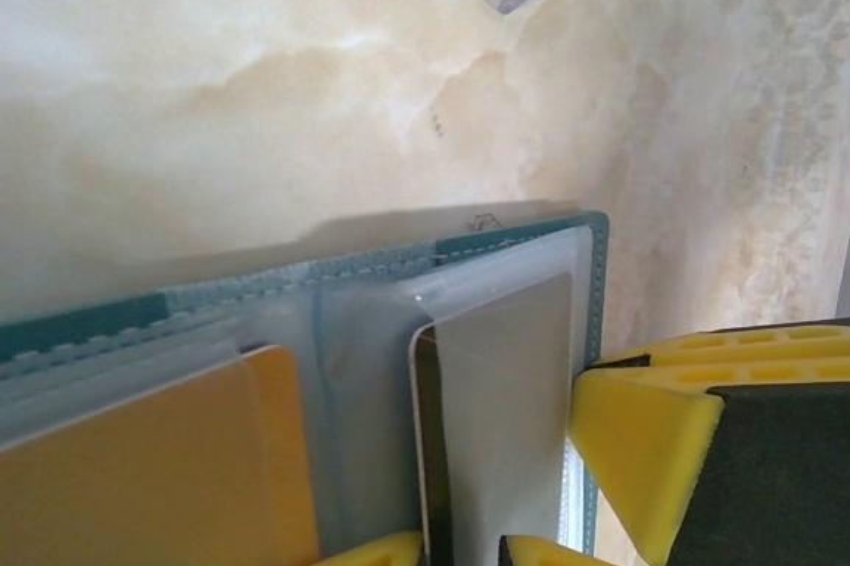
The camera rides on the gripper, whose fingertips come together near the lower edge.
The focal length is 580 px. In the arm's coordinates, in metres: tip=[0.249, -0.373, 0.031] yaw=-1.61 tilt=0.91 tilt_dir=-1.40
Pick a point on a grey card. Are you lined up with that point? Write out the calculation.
Grey card: at (494, 406)
Where the gripper would land if lowered straight down: (462, 559)
Offset right in the picture ≈ 0.011 m
Offset up in the picture ≈ 0.023 m
Picture right, in the arm's axes = (cos(yaw), sin(yaw)) = (cos(-1.61), sin(-1.61)) = (-0.039, -0.999)
Picture up, in the arm's axes = (-sin(yaw), cos(yaw)) = (0.999, -0.039)
Move = offset right · picture right + offset up · picture up = 0.011 · (-0.039, -0.999) + 0.023 · (0.999, -0.039) = (0.023, -0.012) m
Target = tip + move = (0.249, -0.373) + (0.023, -0.012) = (0.272, -0.385) m
Length of the move = √(0.023² + (-0.012)²) = 0.026 m
Lined up (within 0.02 m)? 0.026 ≥ 0.02, so no
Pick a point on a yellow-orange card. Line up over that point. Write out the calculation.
Yellow-orange card: at (149, 507)
Where the gripper would land if lowered straight down: (462, 559)
Offset right in the picture ≈ -0.043 m
Offset up in the picture ≈ 0.027 m
Picture right, in the arm's axes = (cos(yaw), sin(yaw)) = (cos(-1.61), sin(-1.61)) = (-0.039, -0.999)
Picture up, in the arm's axes = (-sin(yaw), cos(yaw)) = (0.999, -0.039)
Move = offset right · picture right + offset up · picture up = -0.043 · (-0.039, -0.999) + 0.027 · (0.999, -0.039) = (0.029, 0.042) m
Target = tip + move = (0.249, -0.373) + (0.029, 0.042) = (0.278, -0.331) m
Length of the move = √(0.029² + 0.042²) = 0.051 m
Already lined up (within 0.02 m)? 0.051 ≥ 0.02, so no
